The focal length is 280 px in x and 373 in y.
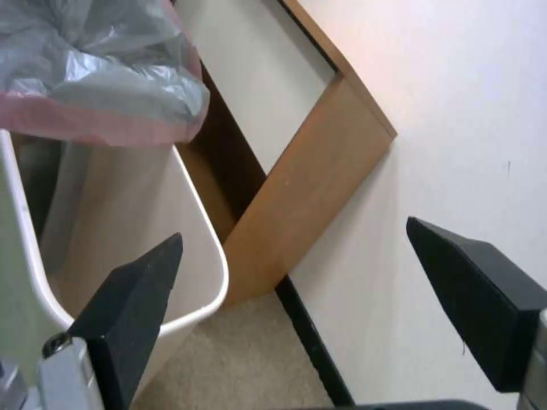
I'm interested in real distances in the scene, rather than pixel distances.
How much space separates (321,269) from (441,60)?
44.8cm

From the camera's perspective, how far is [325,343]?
0.712m

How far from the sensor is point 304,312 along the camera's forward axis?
0.748 m

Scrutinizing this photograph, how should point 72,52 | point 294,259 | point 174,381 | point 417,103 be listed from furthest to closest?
point 294,259 → point 417,103 → point 174,381 → point 72,52

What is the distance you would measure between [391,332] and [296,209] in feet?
1.034

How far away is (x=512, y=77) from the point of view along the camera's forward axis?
1.676ft

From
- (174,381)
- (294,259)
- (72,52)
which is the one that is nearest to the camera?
(72,52)

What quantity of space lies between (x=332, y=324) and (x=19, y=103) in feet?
2.196

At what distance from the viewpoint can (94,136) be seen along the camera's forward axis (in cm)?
23.6

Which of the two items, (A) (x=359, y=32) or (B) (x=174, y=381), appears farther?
(A) (x=359, y=32)

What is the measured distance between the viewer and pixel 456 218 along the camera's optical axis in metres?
0.554

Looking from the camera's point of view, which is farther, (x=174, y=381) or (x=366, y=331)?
(x=366, y=331)

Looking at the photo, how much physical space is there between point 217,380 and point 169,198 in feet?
1.162

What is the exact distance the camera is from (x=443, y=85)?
574 millimetres

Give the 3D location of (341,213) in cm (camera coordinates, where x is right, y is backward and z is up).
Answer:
(16.9, -69.5, -1.5)

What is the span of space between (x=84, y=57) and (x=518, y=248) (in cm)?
67.6

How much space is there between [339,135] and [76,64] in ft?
1.169

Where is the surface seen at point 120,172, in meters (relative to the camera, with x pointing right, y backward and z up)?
(-0.192, -0.345, 0.031)

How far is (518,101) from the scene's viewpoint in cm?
50.5

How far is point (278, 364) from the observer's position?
651mm

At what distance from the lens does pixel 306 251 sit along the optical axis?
0.731m

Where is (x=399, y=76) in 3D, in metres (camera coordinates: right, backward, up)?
(0.285, -0.625, 0.220)

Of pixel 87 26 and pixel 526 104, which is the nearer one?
pixel 87 26
